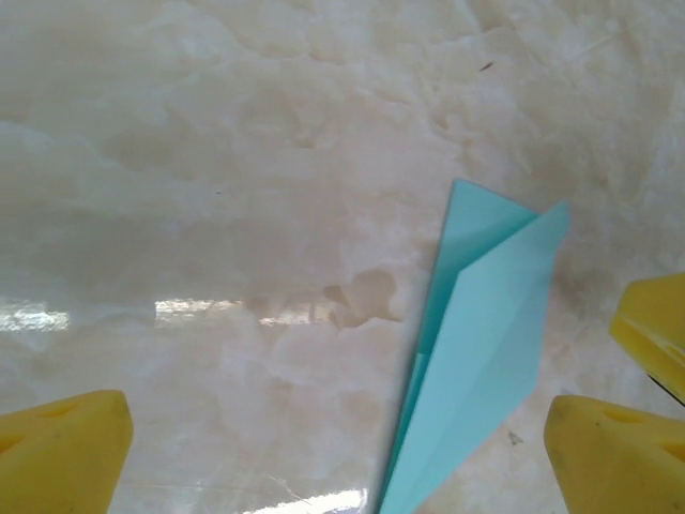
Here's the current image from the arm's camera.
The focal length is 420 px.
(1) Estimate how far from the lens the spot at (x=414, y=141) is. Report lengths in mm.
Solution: 224 millimetres
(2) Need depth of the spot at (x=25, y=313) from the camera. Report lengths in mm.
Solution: 141 millimetres
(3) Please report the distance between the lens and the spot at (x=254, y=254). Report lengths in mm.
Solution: 179 millimetres
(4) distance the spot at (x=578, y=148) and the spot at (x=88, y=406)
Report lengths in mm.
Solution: 321 millimetres
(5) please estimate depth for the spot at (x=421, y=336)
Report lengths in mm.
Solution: 215 millimetres
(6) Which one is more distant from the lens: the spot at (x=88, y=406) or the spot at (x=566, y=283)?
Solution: the spot at (x=566, y=283)
